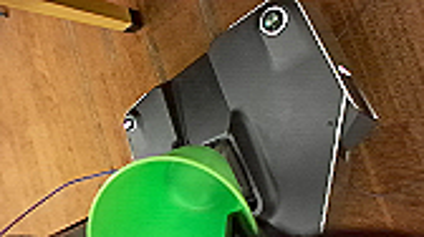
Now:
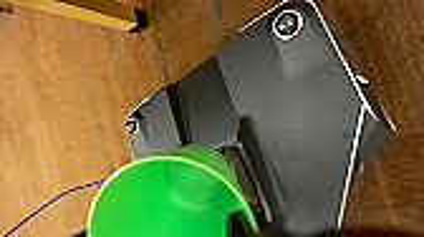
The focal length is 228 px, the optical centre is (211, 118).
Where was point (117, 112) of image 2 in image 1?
[115, 111]
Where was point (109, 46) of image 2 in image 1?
[106, 46]
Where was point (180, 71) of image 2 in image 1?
[174, 69]
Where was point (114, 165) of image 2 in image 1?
[114, 164]
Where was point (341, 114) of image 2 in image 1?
[325, 104]
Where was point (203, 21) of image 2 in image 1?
[196, 20]
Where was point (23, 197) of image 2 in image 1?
[25, 199]
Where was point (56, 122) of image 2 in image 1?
[55, 123]
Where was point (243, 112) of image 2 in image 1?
[234, 106]
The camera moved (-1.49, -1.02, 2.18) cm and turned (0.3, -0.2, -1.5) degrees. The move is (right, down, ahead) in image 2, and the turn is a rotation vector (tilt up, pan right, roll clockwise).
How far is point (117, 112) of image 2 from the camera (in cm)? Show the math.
Match in image 1: (115, 111)
Lens distortion: small
With the camera's turn undone = (115, 111) rotated by (-0.3, 0.2, 1.5) degrees = (116, 110)
Parallax in y = 110 - 112 = -2 px, too small to triangulate
Estimated depth ≈ 121.6 cm
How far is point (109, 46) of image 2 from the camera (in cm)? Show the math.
Match in image 1: (106, 46)
Lens distortion: small
With the camera's turn undone = (106, 46) rotated by (-0.3, 0.2, 1.5) degrees = (109, 45)
Parallax in y = 45 - 46 = -1 px, too small to triangulate
Estimated depth ≈ 118.7 cm
